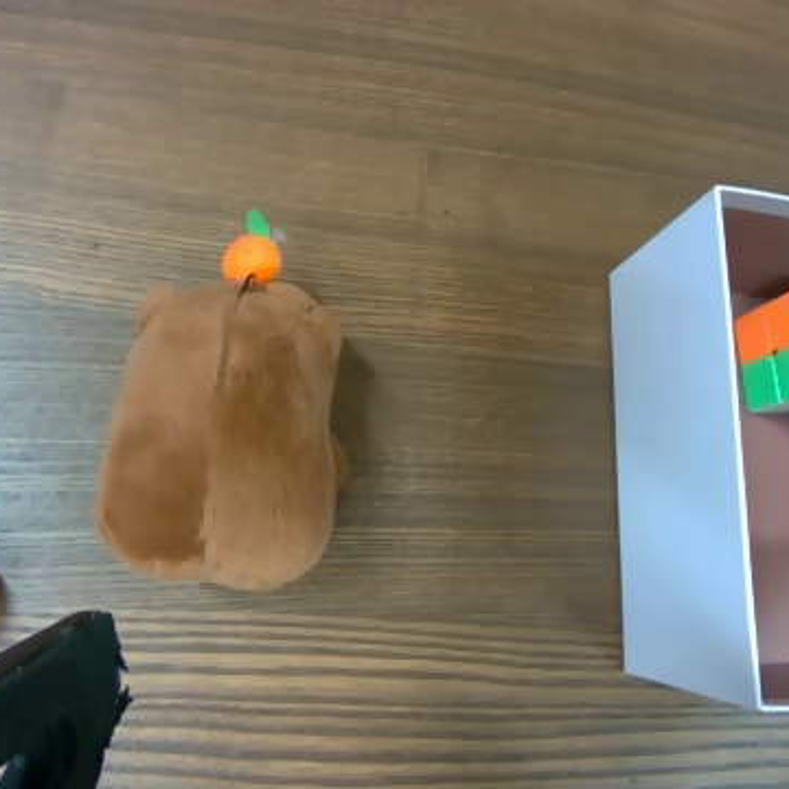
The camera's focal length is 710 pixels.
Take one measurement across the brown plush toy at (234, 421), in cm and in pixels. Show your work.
Actual size ≈ 10.4 cm
Opposite edges: (199, 580), (265, 282)
Size in pixels = √((265 − 199)² + (580 − 282)²) = 305 px
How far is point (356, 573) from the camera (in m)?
0.294
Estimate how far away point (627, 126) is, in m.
0.384
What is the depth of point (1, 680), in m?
0.072
